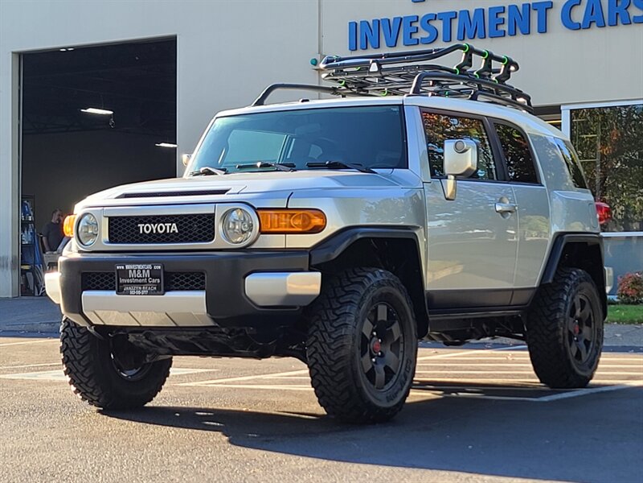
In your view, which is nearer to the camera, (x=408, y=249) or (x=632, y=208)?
(x=408, y=249)

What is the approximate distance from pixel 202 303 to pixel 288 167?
138cm

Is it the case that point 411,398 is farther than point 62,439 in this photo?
Yes

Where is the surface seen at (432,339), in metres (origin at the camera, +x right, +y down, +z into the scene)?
(0.84, 0.74, 8.48)

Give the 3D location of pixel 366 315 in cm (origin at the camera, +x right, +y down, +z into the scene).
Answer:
(26, 43, 648)

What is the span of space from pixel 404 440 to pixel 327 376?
0.56 meters

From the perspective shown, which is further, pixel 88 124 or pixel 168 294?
pixel 88 124

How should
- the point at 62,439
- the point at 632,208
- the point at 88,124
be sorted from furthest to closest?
1. the point at 88,124
2. the point at 632,208
3. the point at 62,439

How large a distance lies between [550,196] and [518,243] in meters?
0.78

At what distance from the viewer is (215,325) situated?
20.9 ft

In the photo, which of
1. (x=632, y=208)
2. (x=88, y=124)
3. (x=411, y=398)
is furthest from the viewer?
(x=88, y=124)

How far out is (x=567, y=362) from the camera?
8422mm

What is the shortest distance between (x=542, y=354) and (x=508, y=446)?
250 cm

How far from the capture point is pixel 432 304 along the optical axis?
7328 millimetres

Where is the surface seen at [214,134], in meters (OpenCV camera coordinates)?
(-0.78, -0.78, 8.16)

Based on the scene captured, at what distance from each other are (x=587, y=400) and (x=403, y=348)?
1.73 meters

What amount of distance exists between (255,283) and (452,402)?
7.32 ft

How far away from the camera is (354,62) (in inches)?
330

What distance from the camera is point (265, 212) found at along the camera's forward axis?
20.8ft

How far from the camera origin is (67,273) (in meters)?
6.87

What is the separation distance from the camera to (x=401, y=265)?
7.20 m

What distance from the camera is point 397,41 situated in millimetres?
18938

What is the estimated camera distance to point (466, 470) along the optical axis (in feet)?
17.6
